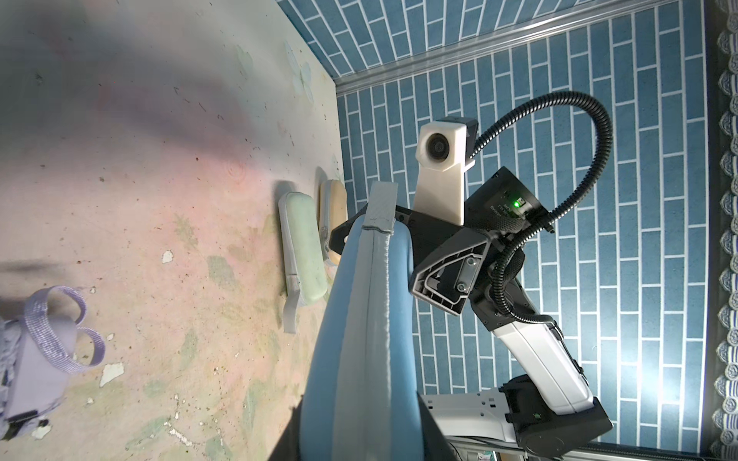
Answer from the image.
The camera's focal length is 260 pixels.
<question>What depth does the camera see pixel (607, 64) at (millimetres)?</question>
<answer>600 mm</answer>
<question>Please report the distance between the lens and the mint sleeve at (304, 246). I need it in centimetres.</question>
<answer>40.8 cm</answer>
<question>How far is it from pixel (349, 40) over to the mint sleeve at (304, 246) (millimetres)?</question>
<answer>483 mm</answer>
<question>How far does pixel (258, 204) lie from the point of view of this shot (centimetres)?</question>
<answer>36.8 cm</answer>
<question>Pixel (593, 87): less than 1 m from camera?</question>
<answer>yep</answer>
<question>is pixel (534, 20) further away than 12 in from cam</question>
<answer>yep</answer>
